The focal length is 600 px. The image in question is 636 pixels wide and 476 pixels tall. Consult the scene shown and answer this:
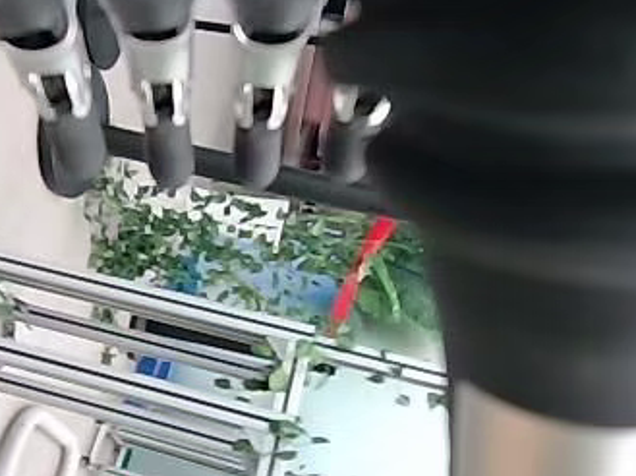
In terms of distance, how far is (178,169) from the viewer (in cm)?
19.1

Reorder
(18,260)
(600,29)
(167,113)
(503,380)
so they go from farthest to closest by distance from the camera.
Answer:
(18,260), (167,113), (503,380), (600,29)

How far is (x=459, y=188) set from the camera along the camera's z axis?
7.0 centimetres

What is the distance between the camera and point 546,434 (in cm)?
7.8

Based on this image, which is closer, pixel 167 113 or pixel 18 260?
pixel 167 113

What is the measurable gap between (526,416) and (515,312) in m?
0.016

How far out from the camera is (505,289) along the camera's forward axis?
7.2 centimetres

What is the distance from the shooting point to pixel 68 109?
15.1 centimetres

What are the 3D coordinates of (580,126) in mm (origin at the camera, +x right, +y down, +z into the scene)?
(23, -9, 61)

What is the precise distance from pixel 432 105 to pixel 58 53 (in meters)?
0.091

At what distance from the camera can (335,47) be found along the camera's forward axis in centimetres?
7.9

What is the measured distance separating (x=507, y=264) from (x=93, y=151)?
13.5 cm

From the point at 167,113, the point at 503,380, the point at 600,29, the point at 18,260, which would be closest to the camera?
the point at 600,29

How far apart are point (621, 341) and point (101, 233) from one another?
1777 mm

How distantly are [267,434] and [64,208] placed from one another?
0.862m

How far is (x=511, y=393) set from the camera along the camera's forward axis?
78 mm

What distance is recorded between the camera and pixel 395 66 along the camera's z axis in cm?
7.1

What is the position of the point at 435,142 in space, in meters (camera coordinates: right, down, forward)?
(0.013, -0.010, 0.072)

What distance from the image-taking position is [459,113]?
0.221 feet

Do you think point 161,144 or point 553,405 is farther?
point 161,144

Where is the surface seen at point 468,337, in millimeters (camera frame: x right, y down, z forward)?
(19, 13, 80)

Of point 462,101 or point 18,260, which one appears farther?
point 18,260
